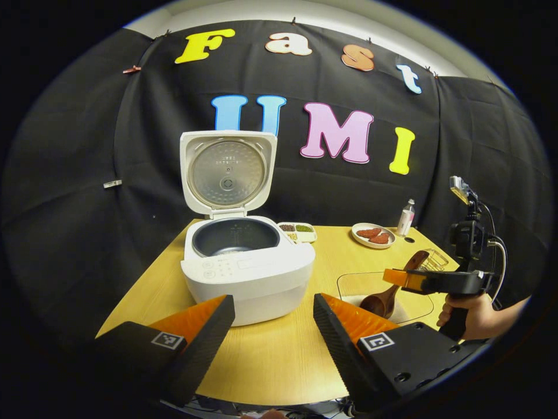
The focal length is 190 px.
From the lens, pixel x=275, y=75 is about 0.638 m away.
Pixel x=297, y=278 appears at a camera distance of 0.284 m.
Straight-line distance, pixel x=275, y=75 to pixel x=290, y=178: 0.573 m.
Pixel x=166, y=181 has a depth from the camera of 0.777 m.
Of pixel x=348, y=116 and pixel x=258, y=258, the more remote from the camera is pixel x=348, y=116.
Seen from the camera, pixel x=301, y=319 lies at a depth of 0.343 m.
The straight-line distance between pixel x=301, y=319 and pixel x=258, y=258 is 0.212 m.
